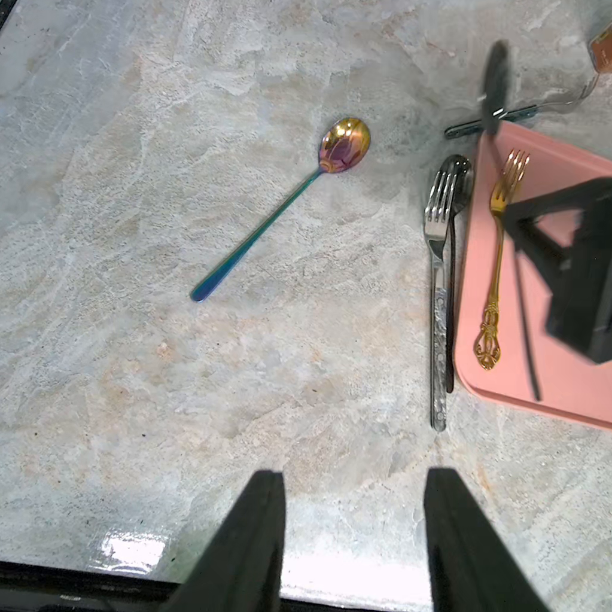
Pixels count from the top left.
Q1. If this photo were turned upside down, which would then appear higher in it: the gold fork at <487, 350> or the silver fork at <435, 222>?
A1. the gold fork

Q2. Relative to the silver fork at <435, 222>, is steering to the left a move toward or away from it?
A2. away from

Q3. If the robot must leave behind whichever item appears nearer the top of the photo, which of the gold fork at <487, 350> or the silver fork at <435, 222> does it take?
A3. the gold fork

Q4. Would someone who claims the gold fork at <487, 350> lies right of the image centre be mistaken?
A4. no

